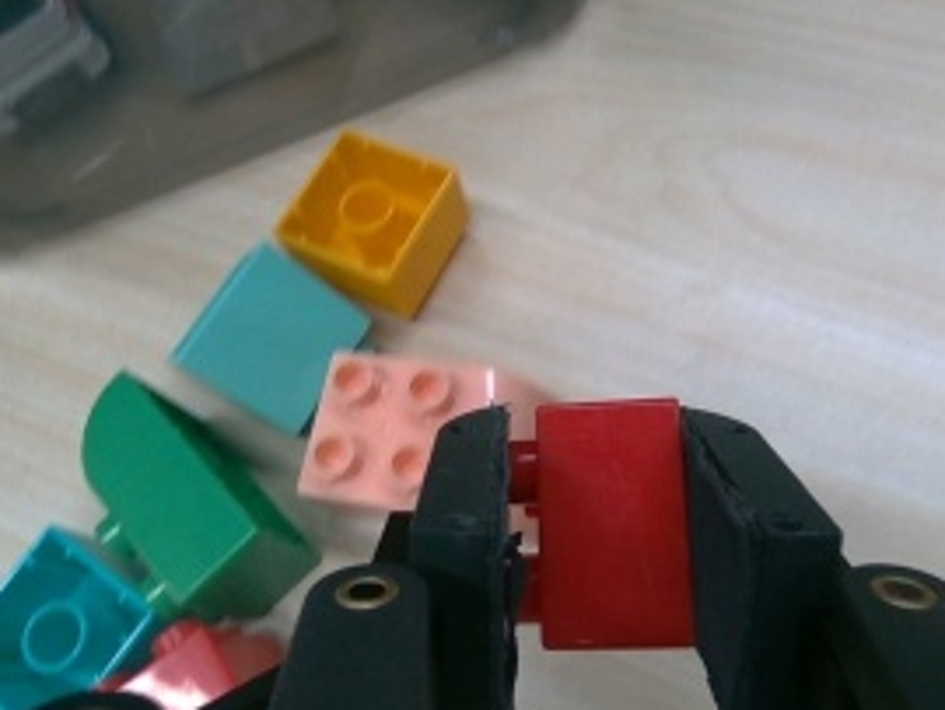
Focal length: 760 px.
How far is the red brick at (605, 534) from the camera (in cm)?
10.3
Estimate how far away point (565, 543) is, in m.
0.100
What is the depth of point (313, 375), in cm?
16.4
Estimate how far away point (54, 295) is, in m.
0.200
